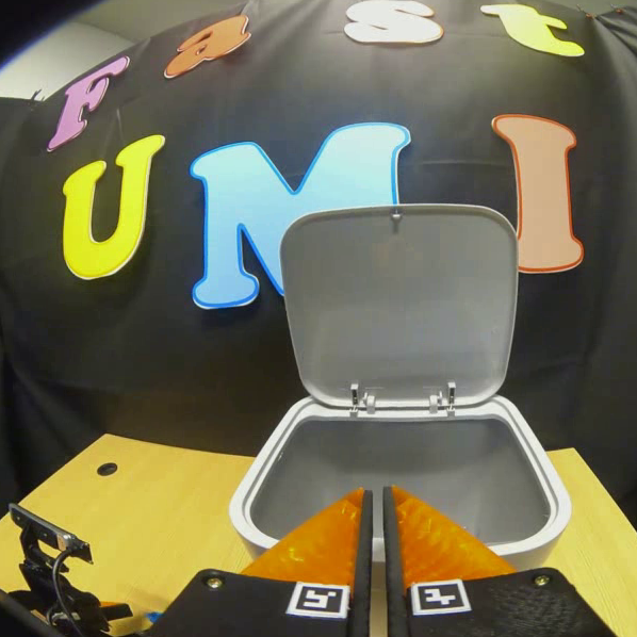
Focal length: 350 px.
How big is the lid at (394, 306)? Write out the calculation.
Physical size ≈ 17.7 cm
Endpoints: (286, 306), (515, 306)
Size in pixels = 515 − 286 = 229 px
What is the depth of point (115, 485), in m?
0.52
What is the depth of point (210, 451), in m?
0.67
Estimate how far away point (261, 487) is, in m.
0.21
